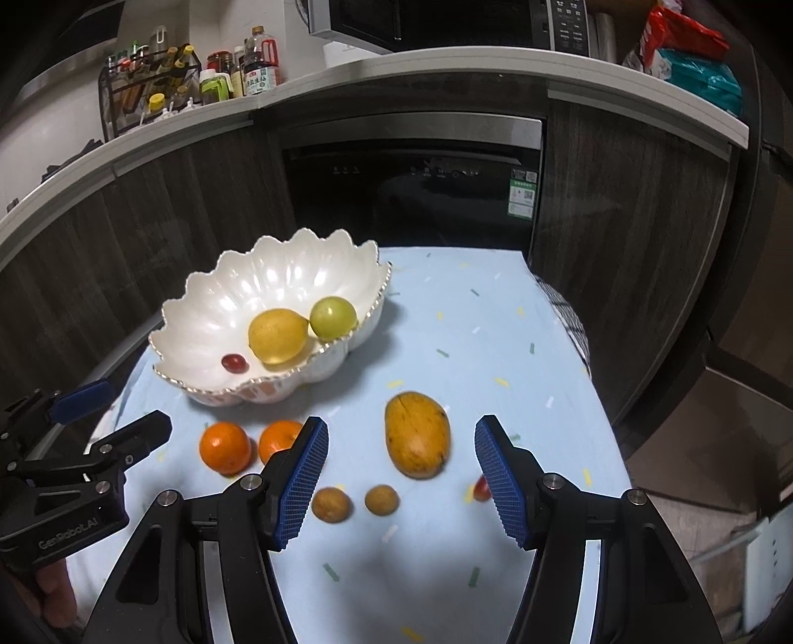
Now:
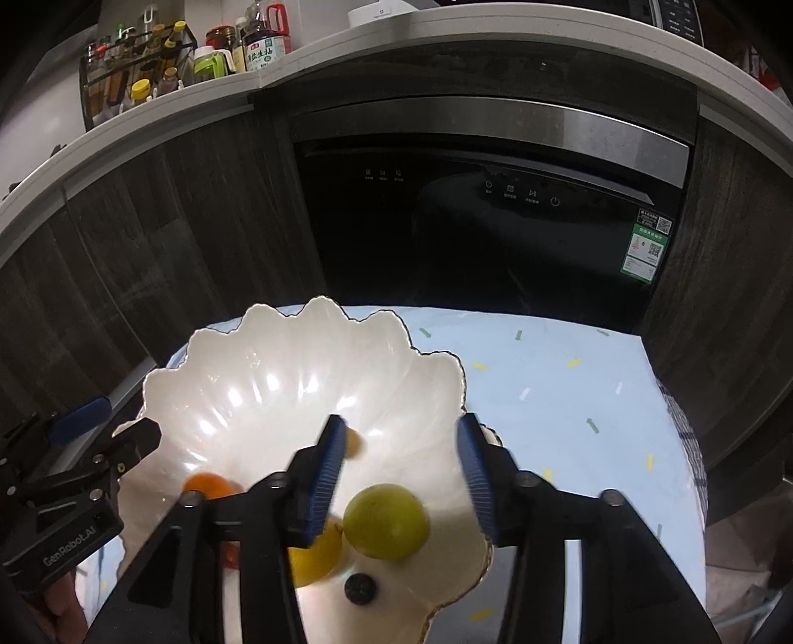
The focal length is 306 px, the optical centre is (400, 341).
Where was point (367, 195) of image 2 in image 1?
[335, 185]
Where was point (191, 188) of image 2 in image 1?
[207, 180]
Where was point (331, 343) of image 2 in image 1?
[310, 253]
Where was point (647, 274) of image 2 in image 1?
[527, 213]
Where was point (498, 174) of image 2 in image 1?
[419, 161]
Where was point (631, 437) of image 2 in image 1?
[506, 298]
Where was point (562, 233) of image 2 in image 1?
[464, 195]
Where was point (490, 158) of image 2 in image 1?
[414, 152]
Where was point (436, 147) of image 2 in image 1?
[380, 148]
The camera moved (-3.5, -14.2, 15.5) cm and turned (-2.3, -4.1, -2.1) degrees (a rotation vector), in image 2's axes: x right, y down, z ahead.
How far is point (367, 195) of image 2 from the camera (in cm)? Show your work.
Match in image 1: (335, 185)
Lens distortion: too large to triangulate
Depth by eye ≈ 43.9 cm
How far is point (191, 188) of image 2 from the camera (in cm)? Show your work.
Match in image 1: (207, 180)
Lens distortion: too large to triangulate
Depth by eye ≈ 36.0 cm
